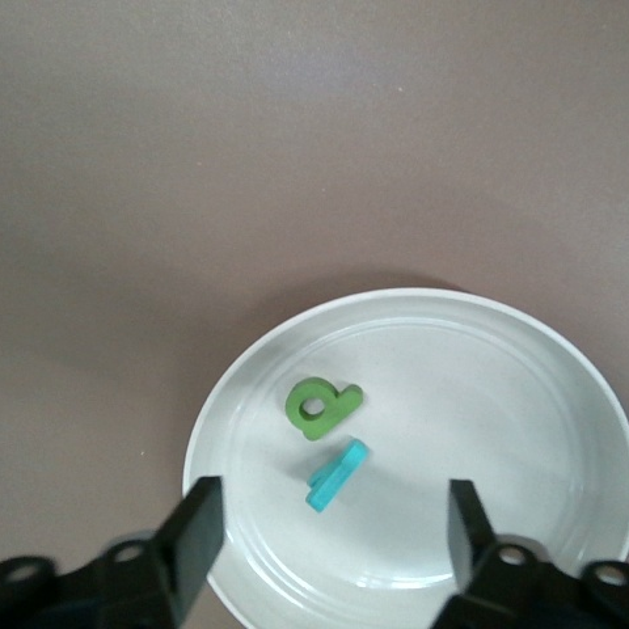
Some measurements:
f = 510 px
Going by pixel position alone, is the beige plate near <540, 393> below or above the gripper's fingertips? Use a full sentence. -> The beige plate near <540, 393> appears above the gripper's fingertips in the image.
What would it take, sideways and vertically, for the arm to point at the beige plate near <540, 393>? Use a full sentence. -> The alignment correction needed for the beige plate near <540, 393> in the gripper's own frame is 8.5 centimeters to the right and 1.9 centimeters up.
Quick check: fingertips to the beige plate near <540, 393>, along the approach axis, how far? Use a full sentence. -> In the gripper's forward direction, the gap from the tips to the beige plate near <540, 393> measures 6.0 centimeters.
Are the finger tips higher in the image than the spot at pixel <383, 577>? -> Yes.
